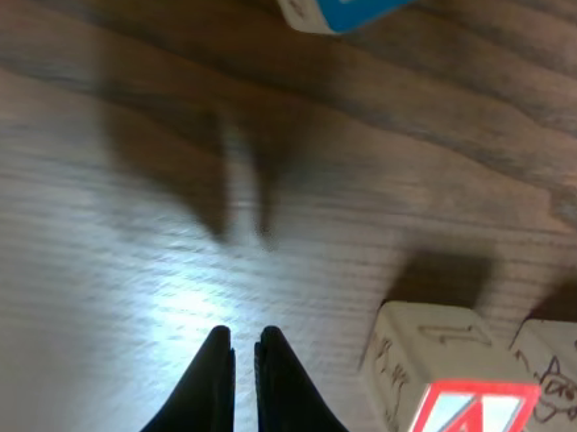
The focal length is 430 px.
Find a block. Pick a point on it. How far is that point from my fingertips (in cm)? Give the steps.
Where the fingertips would meet: pixel (237, 351), depth: about 9.5 cm
Block: pixel (451, 387), depth: about 9.8 cm
Forward = object depth - fingertip depth = 9.8 - 9.5 = 0.3 cm
Right of the fingertips: about 4.9 cm
Down from the fingertips: about 1.0 cm
Distance = sqrt(forward^2 + right^2 + down^2) = sqrt(0.3^2 + 4.9^2 + 1.0^2) = 5.0 cm
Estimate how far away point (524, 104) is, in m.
0.105
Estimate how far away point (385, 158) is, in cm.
10.7
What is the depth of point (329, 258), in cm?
11.7
